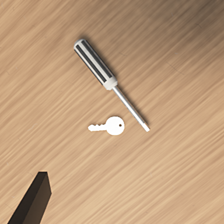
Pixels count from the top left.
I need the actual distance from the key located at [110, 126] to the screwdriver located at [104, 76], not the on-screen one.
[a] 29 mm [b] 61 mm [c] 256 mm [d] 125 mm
b
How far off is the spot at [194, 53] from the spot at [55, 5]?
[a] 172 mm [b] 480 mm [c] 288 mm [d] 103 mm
a
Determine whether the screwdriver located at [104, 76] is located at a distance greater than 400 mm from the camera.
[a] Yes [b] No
b
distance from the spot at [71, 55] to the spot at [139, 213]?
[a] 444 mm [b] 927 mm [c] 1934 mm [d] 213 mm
d
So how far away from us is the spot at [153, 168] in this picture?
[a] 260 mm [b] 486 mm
a
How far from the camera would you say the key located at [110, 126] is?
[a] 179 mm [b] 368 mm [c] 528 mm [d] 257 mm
d
